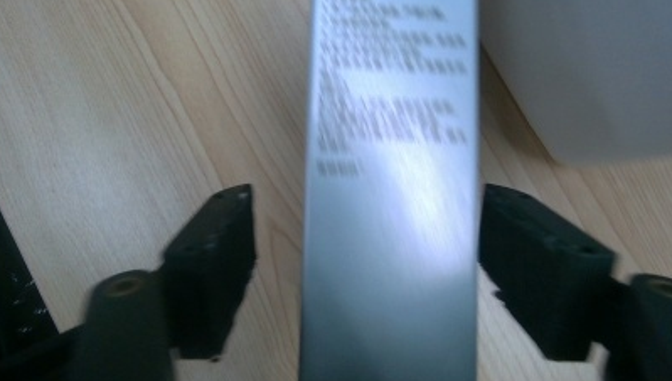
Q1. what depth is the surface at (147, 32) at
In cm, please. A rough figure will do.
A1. roughly 16 cm

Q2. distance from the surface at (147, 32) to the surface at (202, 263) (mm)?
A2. roughly 142 mm

